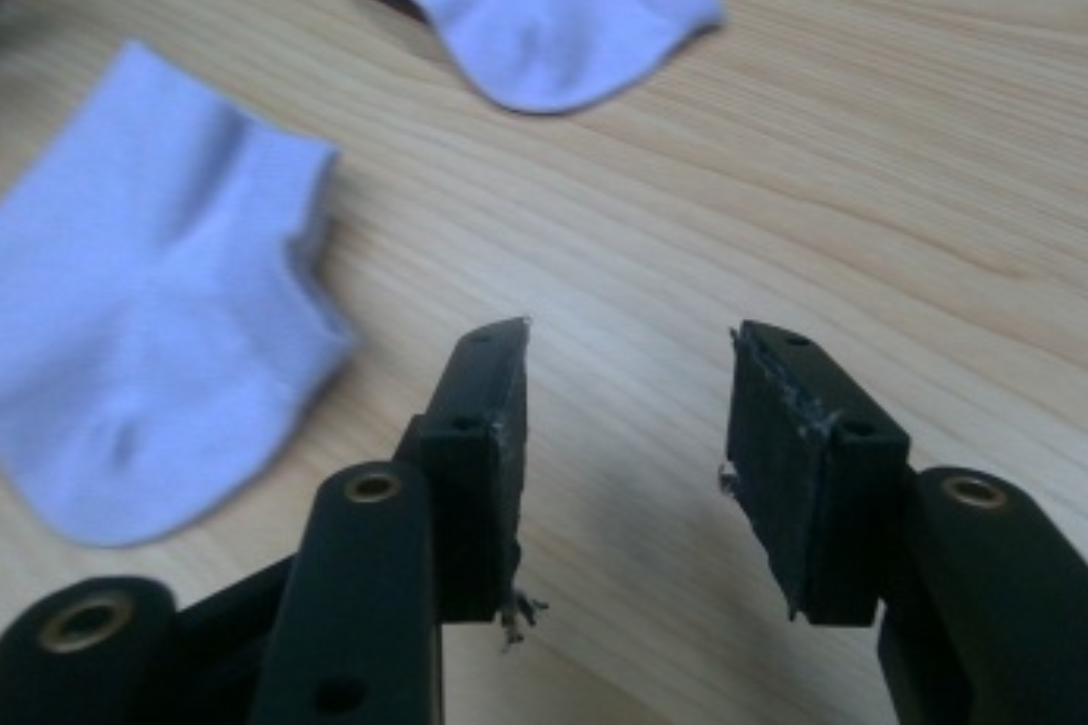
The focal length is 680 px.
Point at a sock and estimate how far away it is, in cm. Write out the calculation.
Location: (136, 340)
Edges: (8, 472), (296, 139)
Apparent size = √((296 - 8)² + (472 - 139)²) = 440 px
Real size ≈ 9.7 cm
Depth = focal length · real size / apparent size = 680 · 9.7 / 440 = 15.0 cm
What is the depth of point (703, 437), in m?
0.135
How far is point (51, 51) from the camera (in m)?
0.213
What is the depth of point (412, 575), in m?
0.060
